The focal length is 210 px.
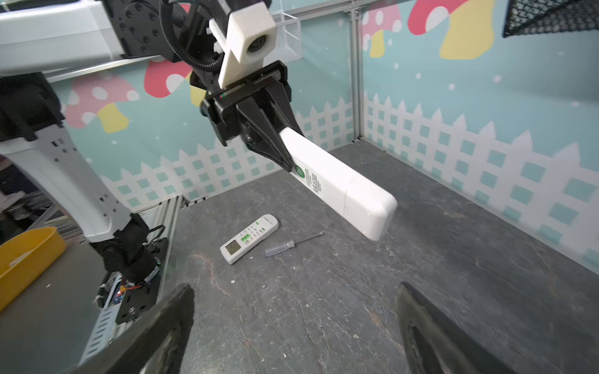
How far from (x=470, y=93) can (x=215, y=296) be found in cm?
66.7

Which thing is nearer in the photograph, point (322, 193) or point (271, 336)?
point (322, 193)

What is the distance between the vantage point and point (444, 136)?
1.758 feet

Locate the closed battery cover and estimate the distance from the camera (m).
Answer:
(366, 210), 0.161 m

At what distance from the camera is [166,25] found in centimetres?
20.6

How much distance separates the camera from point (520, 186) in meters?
0.415

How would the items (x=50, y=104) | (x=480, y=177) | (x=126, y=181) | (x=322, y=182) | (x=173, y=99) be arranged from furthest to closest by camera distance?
1. (x=126, y=181)
2. (x=173, y=99)
3. (x=480, y=177)
4. (x=50, y=104)
5. (x=322, y=182)

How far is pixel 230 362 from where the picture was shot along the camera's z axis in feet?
1.075

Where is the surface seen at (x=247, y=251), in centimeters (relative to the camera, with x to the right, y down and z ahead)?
(-11.0, 16.1, 49.5)

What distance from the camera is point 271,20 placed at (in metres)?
0.156

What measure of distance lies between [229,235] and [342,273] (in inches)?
11.86

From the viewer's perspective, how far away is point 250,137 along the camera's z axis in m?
0.242

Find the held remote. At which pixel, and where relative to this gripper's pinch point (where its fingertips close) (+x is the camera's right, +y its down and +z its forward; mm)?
(340, 188), offset (39, -43, 80)

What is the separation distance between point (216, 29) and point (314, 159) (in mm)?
126

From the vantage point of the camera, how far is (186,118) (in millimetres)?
662

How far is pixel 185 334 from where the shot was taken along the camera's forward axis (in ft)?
0.286

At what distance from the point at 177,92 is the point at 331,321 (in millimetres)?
676

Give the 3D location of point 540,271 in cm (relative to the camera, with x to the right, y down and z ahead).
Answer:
(39.7, 14.0, 33.8)

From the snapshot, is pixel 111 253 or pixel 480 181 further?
pixel 480 181
